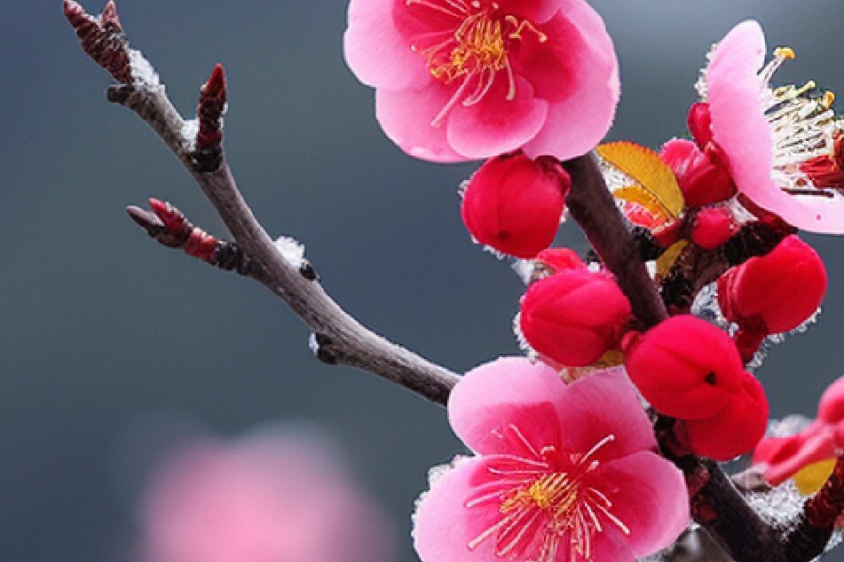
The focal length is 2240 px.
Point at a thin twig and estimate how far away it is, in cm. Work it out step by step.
Position in the image: (245, 227)
Opposite edges: (63, 4), (441, 403)
Size in pixels = sqrt((441 - 63)**2 + (403 - 4)**2) = 550 px
Actual size ~ 5.1 cm
Distance from the camera = focal length * actual size / size in pixels = 2240 * 5.1 / 550 = 20.8 cm
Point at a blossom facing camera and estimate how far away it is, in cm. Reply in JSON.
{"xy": [550, 499], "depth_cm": 19.8}
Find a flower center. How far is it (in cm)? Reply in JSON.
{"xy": [552, 511], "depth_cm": 19.9}
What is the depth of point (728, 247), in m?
0.200
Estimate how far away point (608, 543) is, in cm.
20.0
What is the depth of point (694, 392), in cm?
18.9
